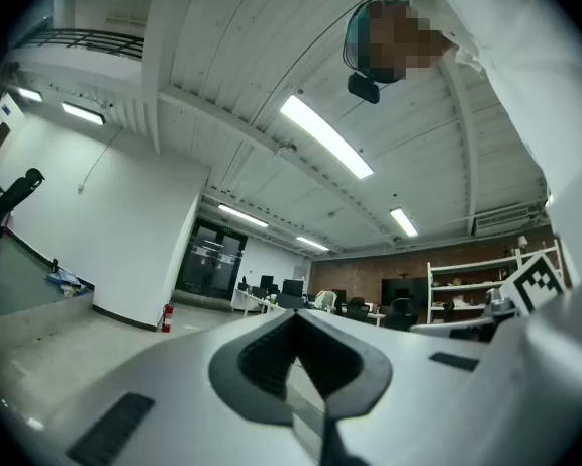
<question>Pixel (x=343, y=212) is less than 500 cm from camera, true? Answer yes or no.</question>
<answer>Yes.</answer>
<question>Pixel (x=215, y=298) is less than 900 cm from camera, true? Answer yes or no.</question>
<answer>Yes.</answer>
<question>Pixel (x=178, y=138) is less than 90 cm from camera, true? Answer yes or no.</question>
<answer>No.</answer>
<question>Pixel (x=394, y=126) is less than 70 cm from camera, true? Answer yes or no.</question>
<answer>No.</answer>
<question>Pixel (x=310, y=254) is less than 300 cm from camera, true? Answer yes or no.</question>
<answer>No.</answer>
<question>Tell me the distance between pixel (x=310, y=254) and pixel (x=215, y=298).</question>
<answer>It comes to 3.552 m.</answer>
